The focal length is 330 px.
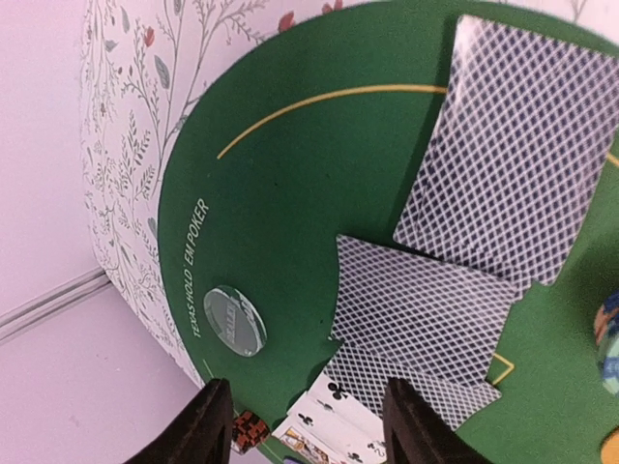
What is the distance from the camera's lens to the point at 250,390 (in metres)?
0.288

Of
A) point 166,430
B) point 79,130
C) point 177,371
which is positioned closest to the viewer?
point 166,430

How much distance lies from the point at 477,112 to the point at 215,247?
0.620 ft

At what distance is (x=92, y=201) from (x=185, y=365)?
0.259 m

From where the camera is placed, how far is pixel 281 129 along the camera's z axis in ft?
0.519

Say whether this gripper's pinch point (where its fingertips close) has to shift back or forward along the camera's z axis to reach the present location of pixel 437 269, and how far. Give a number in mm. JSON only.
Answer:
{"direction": "forward", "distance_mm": 36}

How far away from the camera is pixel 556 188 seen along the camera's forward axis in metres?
0.089

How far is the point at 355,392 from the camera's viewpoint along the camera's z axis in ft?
0.594

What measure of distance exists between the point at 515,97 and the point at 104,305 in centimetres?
60.7

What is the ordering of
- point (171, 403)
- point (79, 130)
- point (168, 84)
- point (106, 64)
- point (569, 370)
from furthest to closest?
point (171, 403) > point (79, 130) > point (106, 64) > point (168, 84) > point (569, 370)

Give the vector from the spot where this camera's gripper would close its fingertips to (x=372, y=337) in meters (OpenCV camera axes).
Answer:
(0.034, 0.006, 0.070)

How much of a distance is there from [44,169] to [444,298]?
0.462m

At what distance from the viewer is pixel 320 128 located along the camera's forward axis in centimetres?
14.5

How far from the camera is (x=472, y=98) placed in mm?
96

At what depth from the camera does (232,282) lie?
9.15 inches

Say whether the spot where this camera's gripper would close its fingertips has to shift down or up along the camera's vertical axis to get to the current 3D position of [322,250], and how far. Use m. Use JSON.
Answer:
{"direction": "up", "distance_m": 0.040}

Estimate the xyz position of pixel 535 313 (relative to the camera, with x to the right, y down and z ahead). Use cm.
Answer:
(9.6, 3.6, 11.2)

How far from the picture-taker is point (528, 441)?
0.130 m

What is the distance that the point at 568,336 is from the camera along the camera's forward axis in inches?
4.14

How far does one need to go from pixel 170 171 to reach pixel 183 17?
0.113 metres

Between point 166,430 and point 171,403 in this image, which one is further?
point 171,403

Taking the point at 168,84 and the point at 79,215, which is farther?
the point at 79,215

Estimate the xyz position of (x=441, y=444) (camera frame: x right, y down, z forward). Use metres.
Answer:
(0.029, 0.046, 0.056)

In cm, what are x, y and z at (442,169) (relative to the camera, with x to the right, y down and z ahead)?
(4.9, -2.1, 11.2)

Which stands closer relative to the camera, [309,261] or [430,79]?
[430,79]

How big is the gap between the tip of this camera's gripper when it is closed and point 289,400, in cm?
18.4

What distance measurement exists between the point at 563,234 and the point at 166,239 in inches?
11.04
